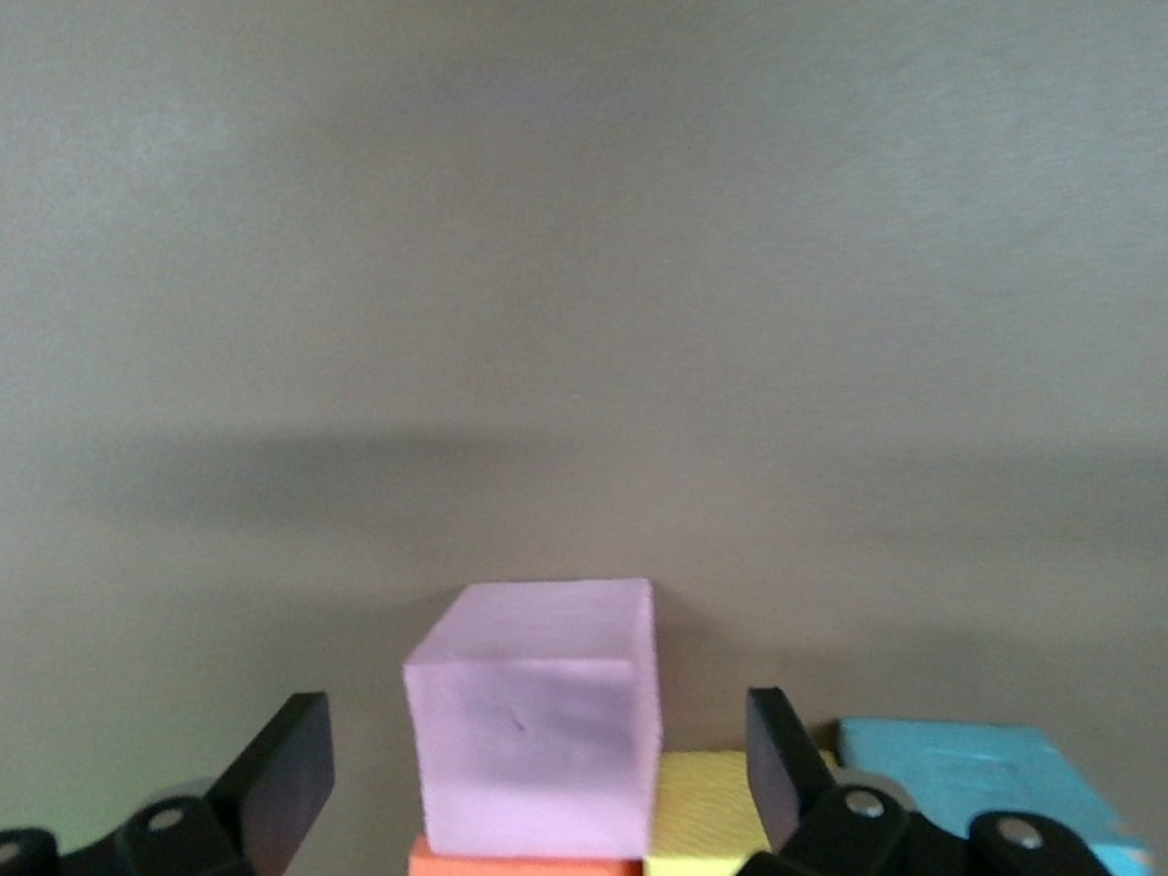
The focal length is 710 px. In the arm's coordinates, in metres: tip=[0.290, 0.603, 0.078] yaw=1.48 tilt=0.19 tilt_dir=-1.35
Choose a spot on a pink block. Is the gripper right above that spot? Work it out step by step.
Pink block: pixel (533, 676)
Where the gripper would land: (570, 633)
Error right in the picture: about -0.008 m
Error up in the picture: about -0.008 m
Picture right, in the arm's axes = (cos(yaw), sin(yaw)) = (cos(1.48), sin(1.48)) = (0.091, 0.996)
Picture up, in the arm's axes = (-sin(yaw), cos(yaw)) = (-0.996, 0.091)
Move = error right * picture right + error up * picture up = -0.008 * (0.091, 0.996) + (-0.008) * (-0.996, 0.091) = (0.007, -0.009) m
Goal = tip + move = (0.290, 0.603) + (0.007, -0.009) = (0.297, 0.594) m
Distance to move = sqrt(0.007^2 + (-0.009)^2) = 0.011 m
Lined up (within 0.02 m)? 0.011 < 0.02, so yes
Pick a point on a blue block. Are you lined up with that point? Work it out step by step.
Blue block: pixel (962, 771)
Where the gripper would land: (570, 633)
Error right in the picture: about 0.114 m
Error up in the picture: about -0.047 m
Picture right, in the arm's axes = (cos(yaw), sin(yaw)) = (cos(1.48), sin(1.48)) = (0.091, 0.996)
Picture up, in the arm's axes = (-sin(yaw), cos(yaw)) = (-0.996, 0.091)
Move = error right * picture right + error up * picture up = 0.114 * (0.091, 0.996) + (-0.047) * (-0.996, 0.091) = (0.057, 0.109) m
Goal = tip + move = (0.290, 0.603) + (0.057, 0.109) = (0.347, 0.712) m
Distance to move = sqrt(0.057^2 + 0.109^2) = 0.123 m
Lined up (within 0.02 m)? 0.123 >= 0.02, so no
